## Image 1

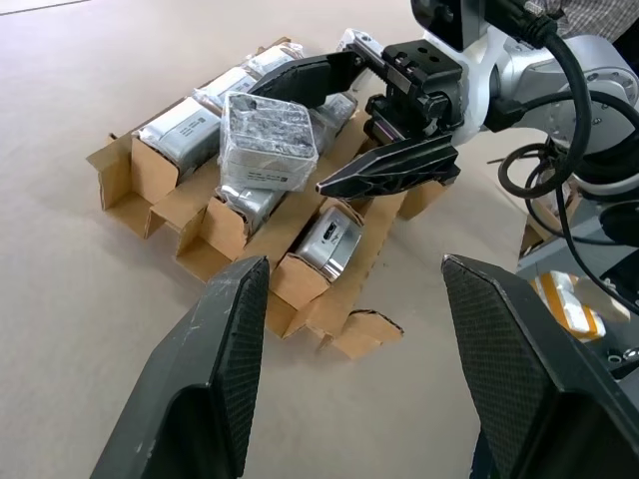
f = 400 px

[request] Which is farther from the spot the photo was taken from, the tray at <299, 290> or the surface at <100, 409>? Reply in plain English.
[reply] Farther: the tray at <299, 290>
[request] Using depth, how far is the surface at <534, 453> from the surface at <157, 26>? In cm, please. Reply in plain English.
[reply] They're about 33.1 cm apart.
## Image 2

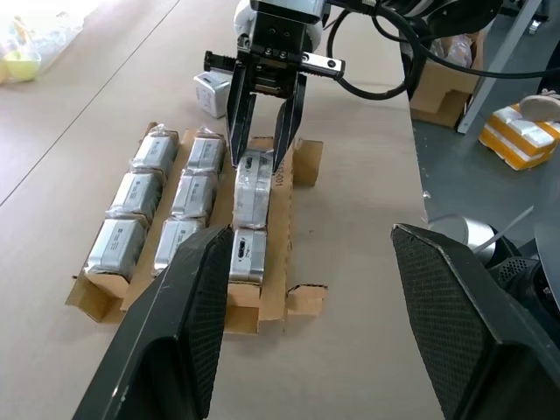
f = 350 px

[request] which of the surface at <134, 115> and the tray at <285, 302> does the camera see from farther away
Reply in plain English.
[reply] The farther one is the surface at <134, 115>.
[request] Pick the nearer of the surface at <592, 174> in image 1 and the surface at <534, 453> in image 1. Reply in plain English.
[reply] The surface at <534, 453> in image 1 is in front.
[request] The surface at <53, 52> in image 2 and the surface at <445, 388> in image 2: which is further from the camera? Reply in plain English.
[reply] Looks like the surface at <53, 52> in image 2.
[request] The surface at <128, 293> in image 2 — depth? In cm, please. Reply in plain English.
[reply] About 22.2 cm.
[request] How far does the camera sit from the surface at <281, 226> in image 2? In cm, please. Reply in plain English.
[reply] Looks like 25.4 cm.
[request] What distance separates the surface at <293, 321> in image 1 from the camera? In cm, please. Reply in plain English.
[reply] 20.5 cm, roughly.
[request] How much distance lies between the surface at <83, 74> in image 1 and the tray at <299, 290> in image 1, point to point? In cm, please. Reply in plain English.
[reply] approx 18.2 cm
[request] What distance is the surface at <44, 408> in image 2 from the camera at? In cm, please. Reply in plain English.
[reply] The camera is 20.3 cm from the surface at <44, 408> in image 2.
